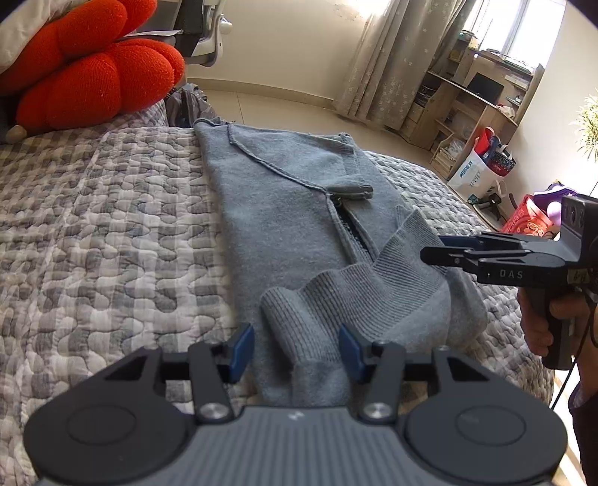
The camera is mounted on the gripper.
Question: Distance from the surface at [344, 85] to the grey sweater at pixel [284, 224] (centimeters)?
Answer: 223.2

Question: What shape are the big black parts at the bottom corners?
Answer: round, like discs

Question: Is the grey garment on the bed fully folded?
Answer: no, only partly folded

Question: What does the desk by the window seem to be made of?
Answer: wood

